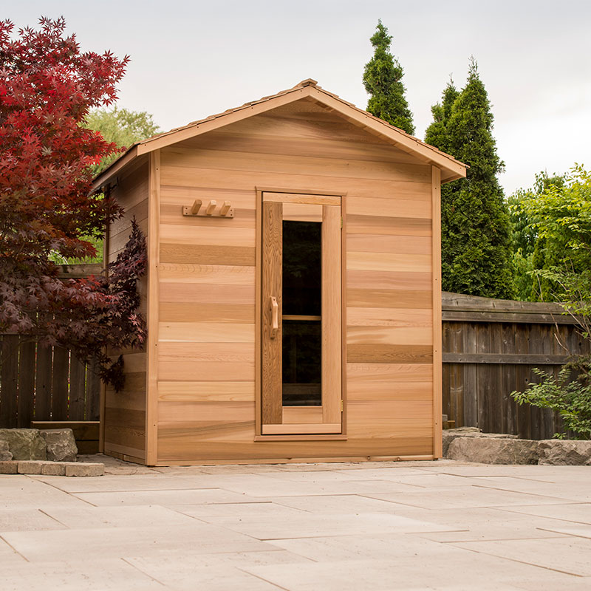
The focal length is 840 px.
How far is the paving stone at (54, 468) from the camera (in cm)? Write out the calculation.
Opposite edges: (41, 468), (65, 469)
Real size ≈ 18.4 cm
Apparent size = √((65 - 41)² + (469 - 468)²) = 24 px
Depth = focal length · real size / apparent size = 840 · 18.4 / 24 = 644.0 cm
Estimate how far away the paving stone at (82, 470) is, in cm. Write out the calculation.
Opposite edges: (64, 469), (104, 469)
Real size ≈ 30.9 cm
Apparent size = 104 - 64 = 40 px
Depth = focal length · real size / apparent size = 840 · 30.9 / 40 = 648.9 cm
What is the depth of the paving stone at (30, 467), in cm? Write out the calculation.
Opposite edges: (17, 467), (41, 467)
Real size ≈ 19.1 cm
Apparent size = 41 - 17 = 24 px
Depth = focal length · real size / apparent size = 840 · 19.1 / 24 = 668.5 cm
